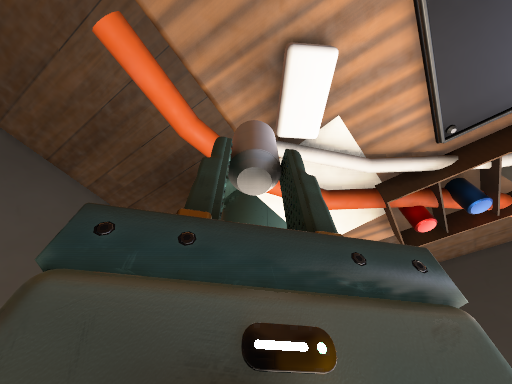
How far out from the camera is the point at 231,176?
143 millimetres

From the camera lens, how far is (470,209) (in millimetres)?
411

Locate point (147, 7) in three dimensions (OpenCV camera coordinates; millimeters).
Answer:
(-141, -239, 285)

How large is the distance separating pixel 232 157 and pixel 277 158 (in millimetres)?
29

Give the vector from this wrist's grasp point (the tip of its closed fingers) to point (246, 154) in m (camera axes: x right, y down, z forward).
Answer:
(-0.006, 0.001, -0.015)

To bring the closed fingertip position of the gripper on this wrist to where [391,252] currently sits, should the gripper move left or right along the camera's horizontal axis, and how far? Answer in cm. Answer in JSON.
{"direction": "right", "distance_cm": 4.3}

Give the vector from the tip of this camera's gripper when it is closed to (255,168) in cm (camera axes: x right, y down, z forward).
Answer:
(-0.1, 1.0, -1.8)

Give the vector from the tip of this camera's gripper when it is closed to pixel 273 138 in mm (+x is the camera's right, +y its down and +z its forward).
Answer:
(13, -16, 15)

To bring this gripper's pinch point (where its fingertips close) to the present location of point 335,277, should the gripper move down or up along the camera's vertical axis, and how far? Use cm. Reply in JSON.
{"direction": "down", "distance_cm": 4.8}

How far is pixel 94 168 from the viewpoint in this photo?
127.4 centimetres

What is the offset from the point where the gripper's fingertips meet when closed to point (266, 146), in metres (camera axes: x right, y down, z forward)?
(0.007, -0.005, -0.008)

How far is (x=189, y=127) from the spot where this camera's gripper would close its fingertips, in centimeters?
23.9

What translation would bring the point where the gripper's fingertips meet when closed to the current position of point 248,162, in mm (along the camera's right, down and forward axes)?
(-5, 7, -17)

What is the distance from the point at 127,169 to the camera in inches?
50.37

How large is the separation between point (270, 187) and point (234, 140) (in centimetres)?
4.8

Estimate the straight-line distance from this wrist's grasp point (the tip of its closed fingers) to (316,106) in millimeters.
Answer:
226

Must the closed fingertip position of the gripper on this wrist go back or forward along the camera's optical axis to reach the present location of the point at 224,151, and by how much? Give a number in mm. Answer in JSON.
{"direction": "back", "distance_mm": 24}

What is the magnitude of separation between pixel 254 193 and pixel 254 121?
63 mm

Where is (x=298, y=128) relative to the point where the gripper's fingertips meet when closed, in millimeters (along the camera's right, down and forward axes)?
(67, -77, 200)

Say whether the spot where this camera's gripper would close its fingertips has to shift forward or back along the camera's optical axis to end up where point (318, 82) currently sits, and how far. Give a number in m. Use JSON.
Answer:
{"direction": "forward", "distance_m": 0.159}
